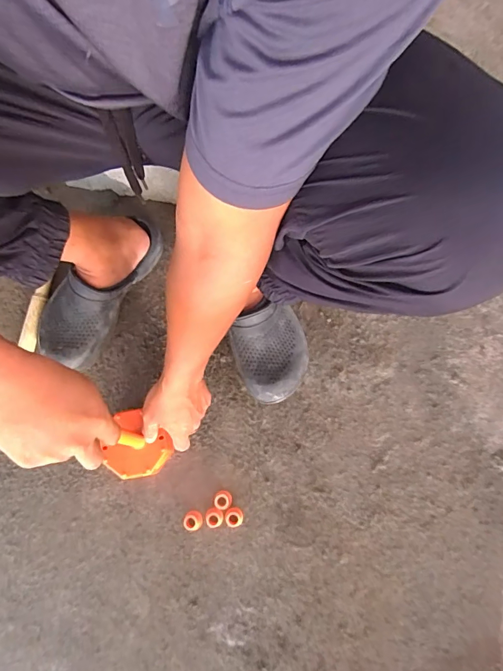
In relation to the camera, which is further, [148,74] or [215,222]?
[215,222]

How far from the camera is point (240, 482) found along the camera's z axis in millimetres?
634

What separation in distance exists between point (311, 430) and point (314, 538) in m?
0.16

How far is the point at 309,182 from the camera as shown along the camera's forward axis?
0.887 feet

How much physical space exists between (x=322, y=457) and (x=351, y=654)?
0.889ft

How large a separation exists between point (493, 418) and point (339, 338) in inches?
10.97

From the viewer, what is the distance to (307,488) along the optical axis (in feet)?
2.07

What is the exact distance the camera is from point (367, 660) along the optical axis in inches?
22.53

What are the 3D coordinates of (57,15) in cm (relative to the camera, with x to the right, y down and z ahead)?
(-12.2, -20.2, 25.4)

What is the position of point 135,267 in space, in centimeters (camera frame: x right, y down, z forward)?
(-19.2, -11.2, 66.8)

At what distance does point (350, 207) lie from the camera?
0.25 meters

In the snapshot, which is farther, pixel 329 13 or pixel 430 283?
pixel 430 283

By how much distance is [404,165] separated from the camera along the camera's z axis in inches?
8.85

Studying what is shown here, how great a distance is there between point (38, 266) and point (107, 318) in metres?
0.16

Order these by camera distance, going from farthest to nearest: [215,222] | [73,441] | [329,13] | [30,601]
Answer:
[30,601] > [73,441] > [215,222] > [329,13]

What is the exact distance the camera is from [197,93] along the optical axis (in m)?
0.24

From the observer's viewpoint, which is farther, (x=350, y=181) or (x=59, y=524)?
(x=59, y=524)

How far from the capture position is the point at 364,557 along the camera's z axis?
60.5cm

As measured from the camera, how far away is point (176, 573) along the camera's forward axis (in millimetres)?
601

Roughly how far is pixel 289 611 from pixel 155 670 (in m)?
0.20

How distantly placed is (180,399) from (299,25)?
0.43m

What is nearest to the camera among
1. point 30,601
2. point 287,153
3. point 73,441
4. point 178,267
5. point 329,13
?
point 329,13

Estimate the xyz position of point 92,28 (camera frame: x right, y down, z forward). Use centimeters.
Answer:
(-8.9, -17.2, 22.7)
